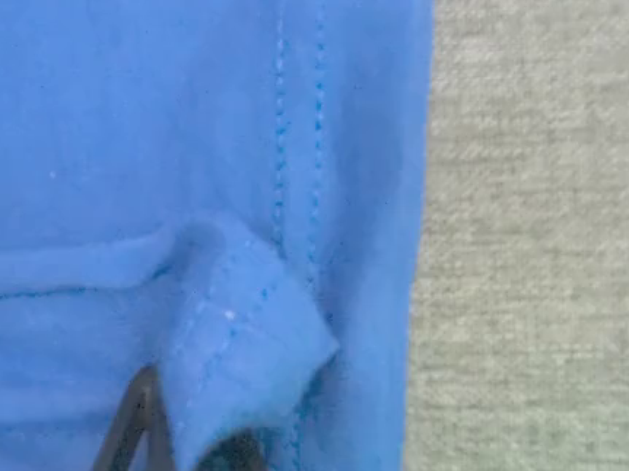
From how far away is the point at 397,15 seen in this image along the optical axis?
9.9 centimetres

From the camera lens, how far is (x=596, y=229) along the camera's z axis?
97 mm

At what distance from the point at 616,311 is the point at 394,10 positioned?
0.05 meters

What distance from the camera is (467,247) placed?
9.7 cm

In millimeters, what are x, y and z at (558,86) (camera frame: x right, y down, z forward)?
(29, -18, 99)

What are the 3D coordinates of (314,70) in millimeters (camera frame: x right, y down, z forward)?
(0, -21, 99)

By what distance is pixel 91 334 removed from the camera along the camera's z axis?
0.10 meters

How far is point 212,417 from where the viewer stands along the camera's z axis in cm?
8.3

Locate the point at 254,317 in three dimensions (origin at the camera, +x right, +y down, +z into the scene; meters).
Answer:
(-0.007, 0.010, 0.088)

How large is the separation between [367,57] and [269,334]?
0.125ft

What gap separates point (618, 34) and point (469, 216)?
1.08 inches

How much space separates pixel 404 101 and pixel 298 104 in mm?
13

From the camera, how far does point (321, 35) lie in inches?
3.91

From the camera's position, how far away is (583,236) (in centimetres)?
9.7

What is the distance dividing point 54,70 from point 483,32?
0.190 ft

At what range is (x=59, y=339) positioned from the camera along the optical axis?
0.10 metres

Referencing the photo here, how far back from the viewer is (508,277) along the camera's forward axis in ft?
0.32

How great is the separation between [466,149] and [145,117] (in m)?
0.04
